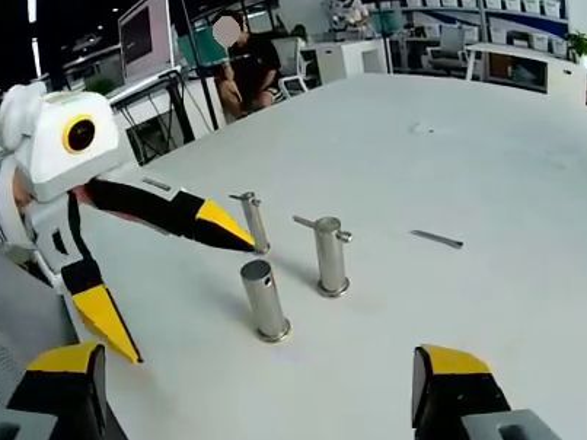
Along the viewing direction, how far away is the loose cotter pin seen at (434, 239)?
I'd estimate 28.0 cm.

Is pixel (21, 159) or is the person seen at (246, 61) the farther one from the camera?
The more distant is the person seen at (246, 61).

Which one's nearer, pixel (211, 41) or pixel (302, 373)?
Pixel (302, 373) is nearer.

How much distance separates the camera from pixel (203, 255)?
Looks like 31.6 cm.

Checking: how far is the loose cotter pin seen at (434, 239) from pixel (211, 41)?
191.6 cm or so.

